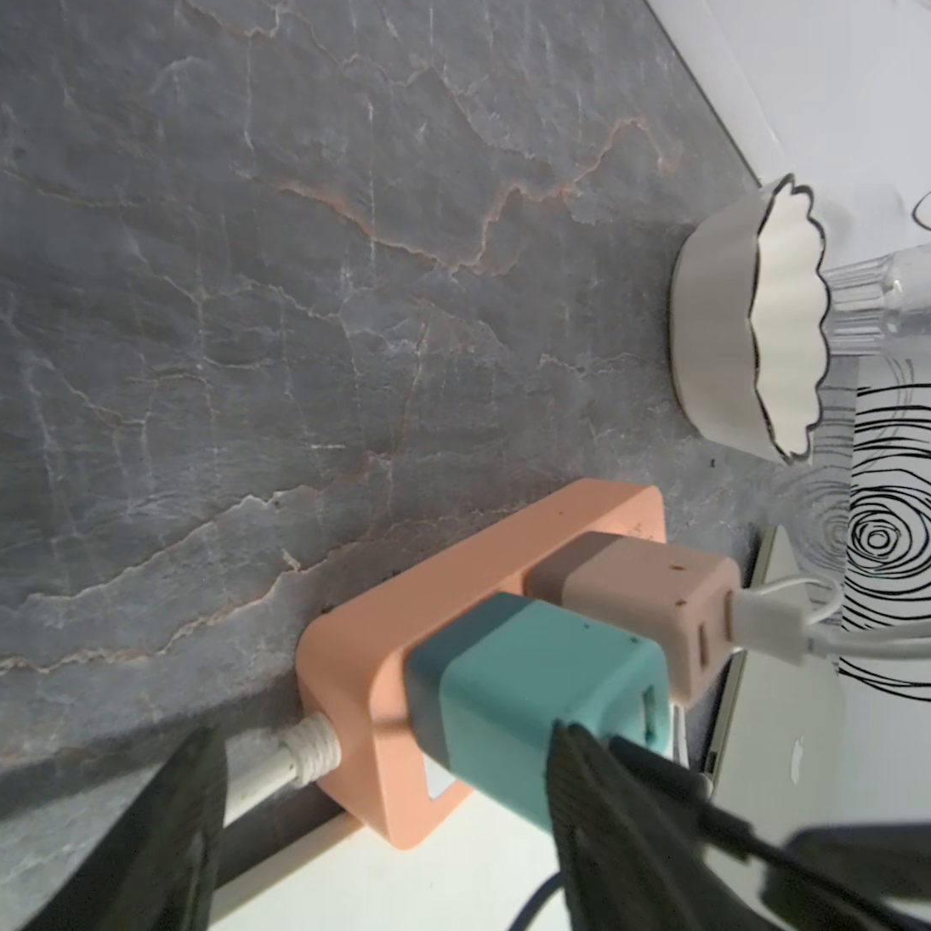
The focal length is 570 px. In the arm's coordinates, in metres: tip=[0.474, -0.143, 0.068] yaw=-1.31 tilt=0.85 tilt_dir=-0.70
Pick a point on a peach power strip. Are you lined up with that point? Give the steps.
Peach power strip: pixel (351, 689)
Going straight down, the gripper lands at: (219, 645)
Gap right in the picture: about 0.021 m
Gap up in the picture: about -0.009 m
Picture right, in the arm's axes = (cos(yaw), sin(yaw)) = (cos(-1.31), sin(-1.31)) = (0.258, -0.966)
Picture up, in the arm's axes = (-sin(yaw), cos(yaw)) = (0.966, 0.258)
Move = gap right * picture right + gap up * picture up = 0.021 * (0.258, -0.966) + (-0.009) * (0.966, 0.258) = (-0.003, -0.023) m
New position = tip + move = (0.474, -0.143) + (-0.003, -0.023) = (0.471, -0.166) m
Distance to move = sqrt((-0.003)^2 + (-0.023)^2) = 0.023 m
Lined up (within 0.02 m)? 0.023 >= 0.02, so no
